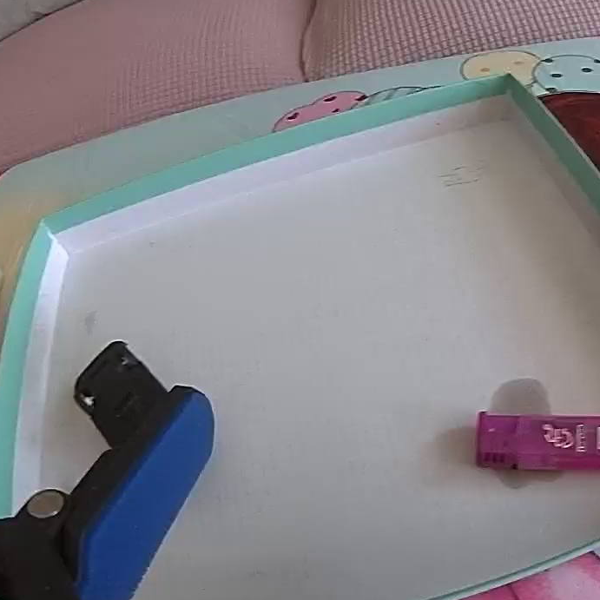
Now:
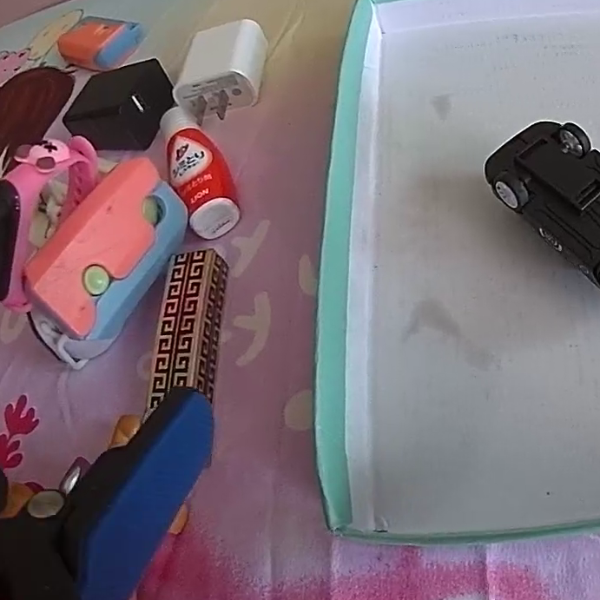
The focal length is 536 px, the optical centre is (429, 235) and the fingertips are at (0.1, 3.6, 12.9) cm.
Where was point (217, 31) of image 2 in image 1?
out of view
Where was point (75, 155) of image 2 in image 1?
out of view
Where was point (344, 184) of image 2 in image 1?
[9, 405]
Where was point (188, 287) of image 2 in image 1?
out of view
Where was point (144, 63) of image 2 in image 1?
out of view
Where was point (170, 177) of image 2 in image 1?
out of view
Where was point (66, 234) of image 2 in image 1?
out of view
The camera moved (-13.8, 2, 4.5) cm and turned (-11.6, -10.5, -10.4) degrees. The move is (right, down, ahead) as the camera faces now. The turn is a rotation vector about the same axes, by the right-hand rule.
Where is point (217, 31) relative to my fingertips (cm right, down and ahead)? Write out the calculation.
Match in image 1: out of view, so can't triangulate
Depth ≈ 24.8 cm
Right of the camera ≈ -11.0 cm
Down from the camera ≈ -10.6 cm
From the fingertips = (right, down, depth) − fingertips = (-11.0, -10.6, 24.8) − (0.1, 3.6, 12.9) = (-11.1, -14.2, 11.9) cm
Is that point where the fingertips would close? no
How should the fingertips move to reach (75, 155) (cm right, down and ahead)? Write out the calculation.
Match in image 1: out of view, so can't triangulate
Depth ≈ 16.1 cm
Right of the camera ≈ -12.8 cm
Down from the camera ≈ -2.9 cm
From the fingertips = (right, down, depth) − fingertips = (-12.8, -2.9, 16.1) − (0.1, 3.6, 12.9) = (-12.9, -6.5, 3.2) cm
Is that point where the fingertips would close? no
